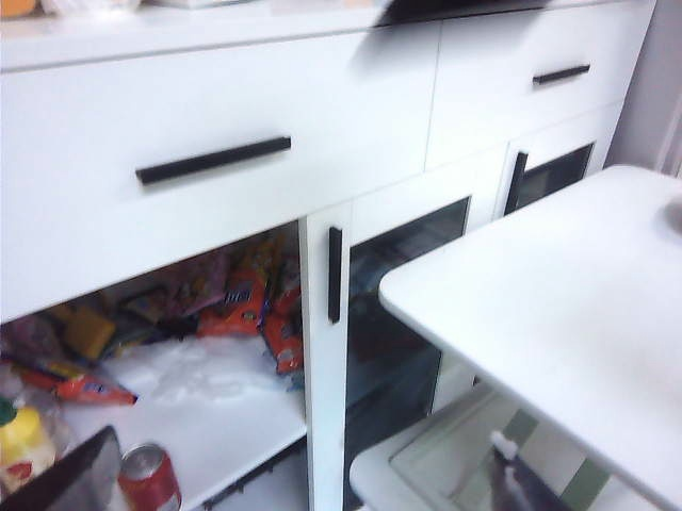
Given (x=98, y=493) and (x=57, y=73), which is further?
(x=57, y=73)

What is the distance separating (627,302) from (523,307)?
0.436 ft

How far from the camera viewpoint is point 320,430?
2.575 feet

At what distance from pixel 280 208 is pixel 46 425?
471 mm

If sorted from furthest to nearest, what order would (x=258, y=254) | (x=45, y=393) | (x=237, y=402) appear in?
1. (x=258, y=254)
2. (x=237, y=402)
3. (x=45, y=393)

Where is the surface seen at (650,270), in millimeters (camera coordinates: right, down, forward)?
(412, 19, 667)

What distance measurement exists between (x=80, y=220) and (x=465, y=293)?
435 mm

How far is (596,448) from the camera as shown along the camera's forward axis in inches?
17.08

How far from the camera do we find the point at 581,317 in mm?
583

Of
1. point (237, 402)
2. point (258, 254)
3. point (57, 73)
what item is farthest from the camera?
point (258, 254)

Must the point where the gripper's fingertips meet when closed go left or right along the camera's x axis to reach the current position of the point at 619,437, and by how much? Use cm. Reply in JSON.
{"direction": "right", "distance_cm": 25.5}

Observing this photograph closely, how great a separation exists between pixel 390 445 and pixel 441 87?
1.997ft

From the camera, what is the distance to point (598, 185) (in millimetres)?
894

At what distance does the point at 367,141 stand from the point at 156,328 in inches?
22.73

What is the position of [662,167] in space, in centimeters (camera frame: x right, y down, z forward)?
(64.0, -18.3, 99.7)

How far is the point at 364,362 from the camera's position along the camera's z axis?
0.80 m

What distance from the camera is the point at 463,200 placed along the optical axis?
2.516 feet

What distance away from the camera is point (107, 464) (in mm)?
86

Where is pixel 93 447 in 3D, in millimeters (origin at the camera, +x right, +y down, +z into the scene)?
(-46, 34, 87)

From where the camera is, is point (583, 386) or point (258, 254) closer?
point (583, 386)

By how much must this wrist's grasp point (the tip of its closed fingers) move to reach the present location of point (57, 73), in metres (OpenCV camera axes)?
(-0.198, -0.167, 0.248)

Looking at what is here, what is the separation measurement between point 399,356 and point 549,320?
0.34 metres

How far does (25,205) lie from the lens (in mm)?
366

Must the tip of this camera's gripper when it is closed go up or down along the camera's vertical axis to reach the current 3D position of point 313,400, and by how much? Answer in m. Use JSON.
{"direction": "down", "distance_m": 0.181}

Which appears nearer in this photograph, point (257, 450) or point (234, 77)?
point (234, 77)

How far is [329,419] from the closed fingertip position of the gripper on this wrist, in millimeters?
730

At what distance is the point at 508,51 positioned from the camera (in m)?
0.66
